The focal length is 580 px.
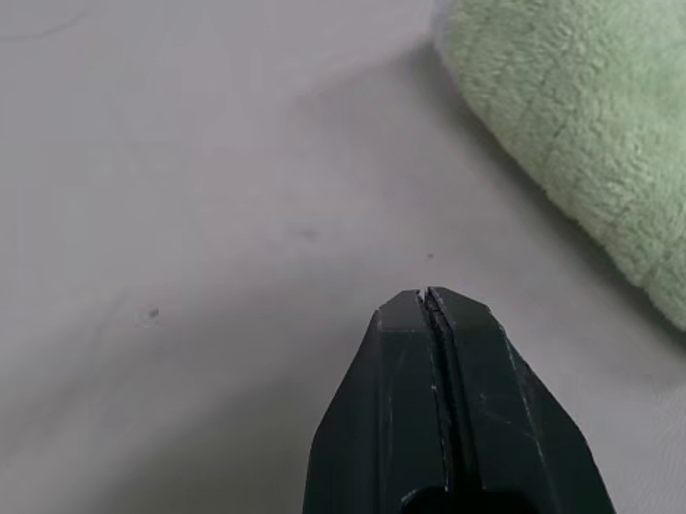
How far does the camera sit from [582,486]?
59mm

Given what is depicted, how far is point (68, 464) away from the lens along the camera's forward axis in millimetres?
120

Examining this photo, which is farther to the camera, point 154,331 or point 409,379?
point 154,331

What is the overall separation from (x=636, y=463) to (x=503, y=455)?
0.061 m

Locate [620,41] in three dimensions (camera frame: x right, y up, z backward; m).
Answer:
(0.057, 0.044, -0.116)

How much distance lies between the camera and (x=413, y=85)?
0.596ft

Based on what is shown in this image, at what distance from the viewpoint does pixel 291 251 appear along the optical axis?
14.7 cm

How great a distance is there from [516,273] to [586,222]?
0.019 metres

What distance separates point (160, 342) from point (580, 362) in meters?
0.092

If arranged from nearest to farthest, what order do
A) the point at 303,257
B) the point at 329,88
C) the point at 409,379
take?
the point at 409,379 → the point at 303,257 → the point at 329,88

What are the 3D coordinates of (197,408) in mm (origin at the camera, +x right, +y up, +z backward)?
(-30, -32, -122)

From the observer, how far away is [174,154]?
7.01 inches

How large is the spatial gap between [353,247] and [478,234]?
0.100 feet

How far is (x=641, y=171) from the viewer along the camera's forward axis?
113mm

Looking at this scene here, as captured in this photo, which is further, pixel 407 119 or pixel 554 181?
pixel 407 119

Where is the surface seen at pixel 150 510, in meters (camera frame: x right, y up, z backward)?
(-0.036, -0.047, -0.110)

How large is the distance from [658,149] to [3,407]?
0.150 m

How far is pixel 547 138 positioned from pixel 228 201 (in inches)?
3.34

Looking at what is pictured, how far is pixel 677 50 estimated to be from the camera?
0.118 meters

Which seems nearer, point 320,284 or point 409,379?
point 409,379

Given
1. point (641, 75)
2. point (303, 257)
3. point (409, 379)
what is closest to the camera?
point (409, 379)

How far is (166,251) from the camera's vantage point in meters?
0.154

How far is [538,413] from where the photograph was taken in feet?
0.215
